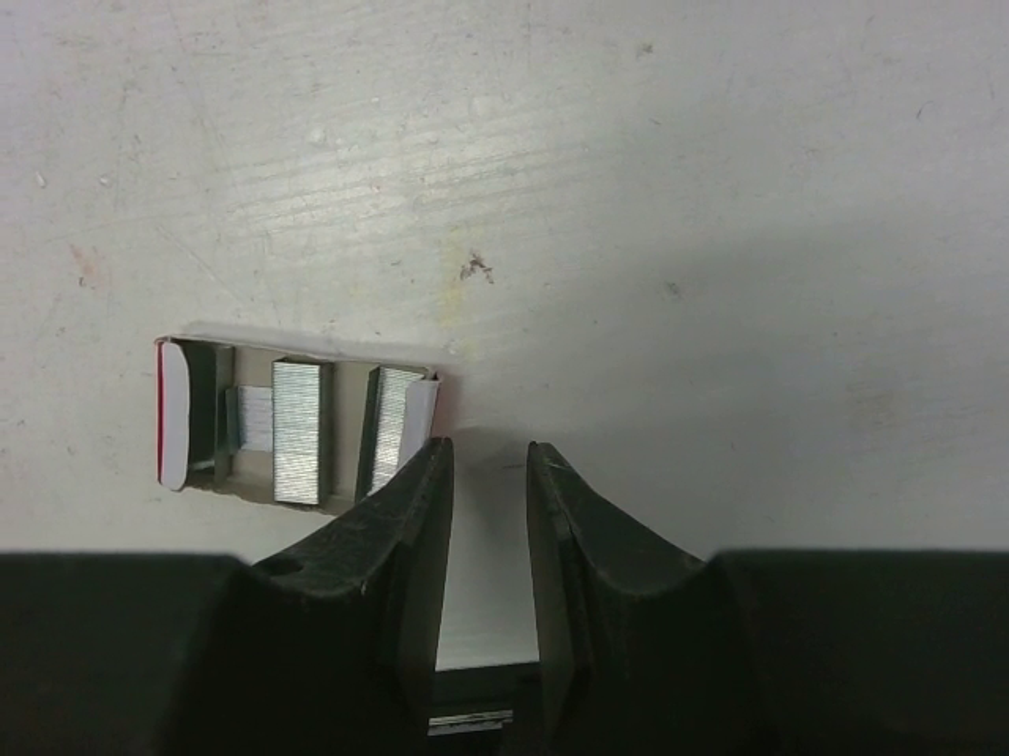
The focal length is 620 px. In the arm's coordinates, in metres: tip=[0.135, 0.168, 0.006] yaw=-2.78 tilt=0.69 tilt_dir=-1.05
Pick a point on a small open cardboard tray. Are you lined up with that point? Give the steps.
Small open cardboard tray: pixel (189, 413)
Spot straight below the gripper: (492, 446)
Offset right in the picture ≈ -0.074 m
Offset up in the picture ≈ 0.008 m
Picture right, in the arm's axes = (cos(yaw), sin(yaw)) = (cos(-2.78), sin(-2.78)) = (-0.935, -0.354)
Picture up, in the arm's axes = (-sin(yaw), cos(yaw)) = (0.354, -0.935)
Move = offset right × picture right + offset up × picture up = -0.074 × (-0.935, -0.354) + 0.008 × (0.354, -0.935) = (0.072, 0.019) m
Target = tip + move = (0.135, 0.168) + (0.072, 0.019) = (0.207, 0.187) m
Length of the move = √(0.072² + 0.019²) = 0.074 m
Lined up (within 0.02 m)? 0.074 ≥ 0.02, so no
